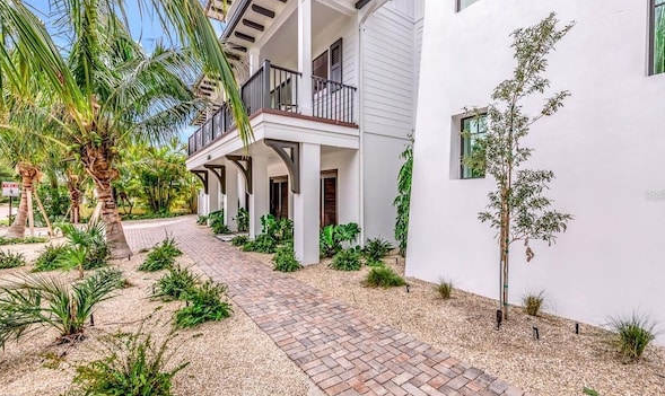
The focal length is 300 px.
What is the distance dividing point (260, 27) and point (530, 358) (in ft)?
32.9

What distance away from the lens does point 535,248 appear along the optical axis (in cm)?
458

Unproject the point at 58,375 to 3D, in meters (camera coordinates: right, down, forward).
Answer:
(-2.74, 1.77, 3.12)

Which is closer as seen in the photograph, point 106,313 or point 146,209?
point 106,313

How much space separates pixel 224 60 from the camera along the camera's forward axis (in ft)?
7.24

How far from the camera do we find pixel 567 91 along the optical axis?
167 inches

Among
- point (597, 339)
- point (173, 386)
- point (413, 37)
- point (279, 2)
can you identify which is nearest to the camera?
point (173, 386)

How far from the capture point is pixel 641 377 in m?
2.90

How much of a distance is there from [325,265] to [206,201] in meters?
13.9

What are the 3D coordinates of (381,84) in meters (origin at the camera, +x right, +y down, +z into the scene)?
(1.43, -3.32, 8.73)

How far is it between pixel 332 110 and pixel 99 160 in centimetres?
649

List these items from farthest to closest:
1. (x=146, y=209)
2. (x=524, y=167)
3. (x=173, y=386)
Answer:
(x=146, y=209), (x=524, y=167), (x=173, y=386)

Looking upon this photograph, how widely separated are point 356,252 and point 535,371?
537 centimetres

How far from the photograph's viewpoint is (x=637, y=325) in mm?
3398

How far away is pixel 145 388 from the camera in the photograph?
254 cm

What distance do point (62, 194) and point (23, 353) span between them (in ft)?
71.1

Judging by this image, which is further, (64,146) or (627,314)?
(64,146)

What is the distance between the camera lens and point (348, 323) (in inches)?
169

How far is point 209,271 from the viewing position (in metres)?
7.24

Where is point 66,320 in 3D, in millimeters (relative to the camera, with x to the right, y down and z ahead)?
(-3250, 1503, 3806)

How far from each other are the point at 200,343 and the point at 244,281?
8.48 feet

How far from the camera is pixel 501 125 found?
4.13 m
